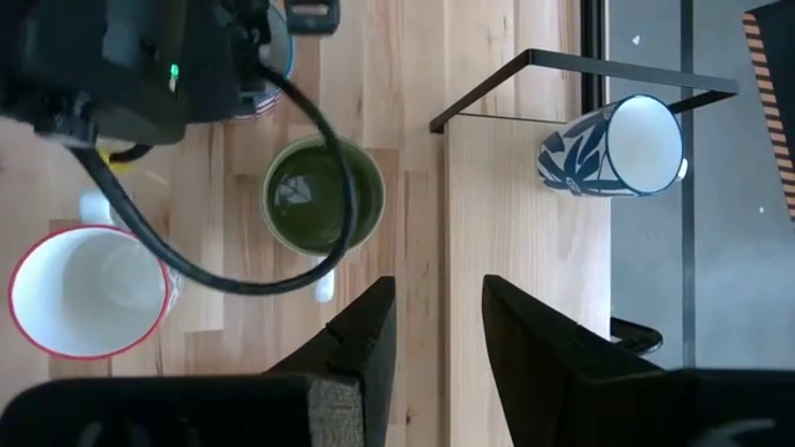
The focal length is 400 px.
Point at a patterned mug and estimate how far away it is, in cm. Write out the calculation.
Location: (614, 154)
Endpoints: (593, 110), (626, 195)
Size in pixels = √((626 - 593)² + (195 - 110)²) = 91 px
Actual size ≈ 7.7 cm
Depth = focal length × actual size / size in pixels = 400 × 7.7 / 91 = 33.8 cm
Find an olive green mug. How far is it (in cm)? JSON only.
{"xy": [302, 185], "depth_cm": 38.6}
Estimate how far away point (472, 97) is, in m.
0.335
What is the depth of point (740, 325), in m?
1.848
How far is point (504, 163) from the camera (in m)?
0.410
